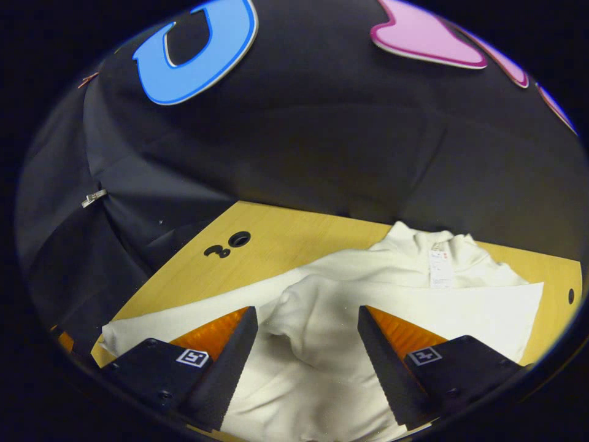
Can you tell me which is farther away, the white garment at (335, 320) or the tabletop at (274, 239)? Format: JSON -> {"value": "tabletop"}
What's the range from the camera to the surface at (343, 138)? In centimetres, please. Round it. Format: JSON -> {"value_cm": 24}
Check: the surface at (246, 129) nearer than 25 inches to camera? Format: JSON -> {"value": true}
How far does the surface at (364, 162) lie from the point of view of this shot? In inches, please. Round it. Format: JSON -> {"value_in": 10}
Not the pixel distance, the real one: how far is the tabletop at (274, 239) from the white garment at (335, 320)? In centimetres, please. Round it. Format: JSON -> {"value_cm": 23}
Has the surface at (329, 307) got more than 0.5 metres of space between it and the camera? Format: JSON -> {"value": false}
